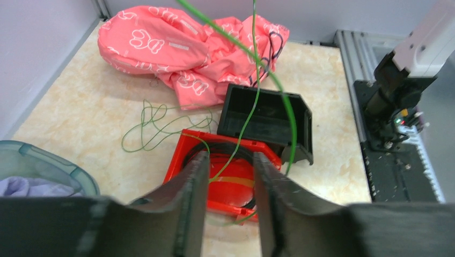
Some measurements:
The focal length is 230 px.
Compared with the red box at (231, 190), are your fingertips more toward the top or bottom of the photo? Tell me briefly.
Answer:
The fingertips are nearer the top of the photo than the red box at (231, 190).
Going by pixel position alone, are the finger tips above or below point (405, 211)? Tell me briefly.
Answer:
In the image, the finger tips are above point (405, 211).
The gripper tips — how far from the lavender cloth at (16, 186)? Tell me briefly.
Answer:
Looks like 15.5 inches.
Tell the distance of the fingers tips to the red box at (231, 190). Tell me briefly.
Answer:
Around 11.0 inches, I'd say.
